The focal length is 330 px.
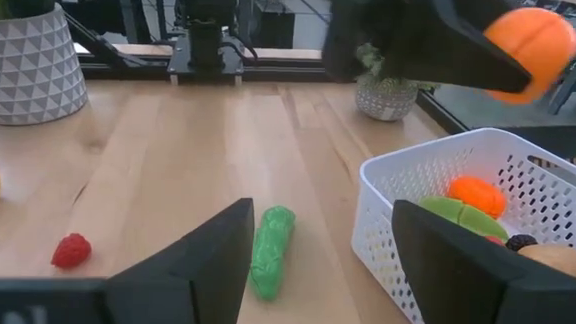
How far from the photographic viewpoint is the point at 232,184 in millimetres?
359

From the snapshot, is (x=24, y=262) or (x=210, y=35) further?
(x=210, y=35)

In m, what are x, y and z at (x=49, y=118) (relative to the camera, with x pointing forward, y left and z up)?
(0.422, 0.309, 0.056)

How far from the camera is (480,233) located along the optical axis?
0.28 metres

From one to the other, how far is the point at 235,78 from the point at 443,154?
14.80 inches

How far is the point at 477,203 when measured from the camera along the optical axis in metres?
0.31

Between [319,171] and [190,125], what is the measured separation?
19.3 centimetres

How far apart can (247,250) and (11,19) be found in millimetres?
447

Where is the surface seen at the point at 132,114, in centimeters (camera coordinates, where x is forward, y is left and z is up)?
(46.2, 22.0, 6.7)

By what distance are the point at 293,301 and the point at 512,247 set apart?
8.13 inches

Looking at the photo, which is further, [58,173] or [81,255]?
[58,173]

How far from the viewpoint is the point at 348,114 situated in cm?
51.6

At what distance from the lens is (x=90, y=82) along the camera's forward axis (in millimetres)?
532

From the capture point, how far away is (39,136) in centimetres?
39.9

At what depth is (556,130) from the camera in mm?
2421

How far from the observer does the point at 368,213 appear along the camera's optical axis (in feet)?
0.82

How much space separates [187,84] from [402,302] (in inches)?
18.52

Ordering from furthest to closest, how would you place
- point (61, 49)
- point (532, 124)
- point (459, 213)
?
point (532, 124) > point (61, 49) > point (459, 213)

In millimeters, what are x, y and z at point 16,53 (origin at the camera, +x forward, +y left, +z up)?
(369, 307, 123)

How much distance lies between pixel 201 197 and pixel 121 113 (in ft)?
0.72

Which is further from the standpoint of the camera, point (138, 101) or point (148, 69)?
point (148, 69)

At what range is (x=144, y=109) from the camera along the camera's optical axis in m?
0.47

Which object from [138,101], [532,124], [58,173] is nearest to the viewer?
[58,173]
